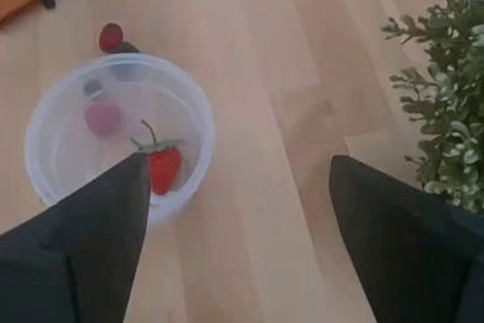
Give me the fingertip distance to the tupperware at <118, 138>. 0.210 m
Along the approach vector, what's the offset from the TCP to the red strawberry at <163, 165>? 0.154 m
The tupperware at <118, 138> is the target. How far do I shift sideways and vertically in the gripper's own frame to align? left 0.080 m; down 0.070 m
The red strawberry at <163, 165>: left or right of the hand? left
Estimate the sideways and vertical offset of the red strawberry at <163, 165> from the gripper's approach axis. left 0.042 m; down 0.078 m
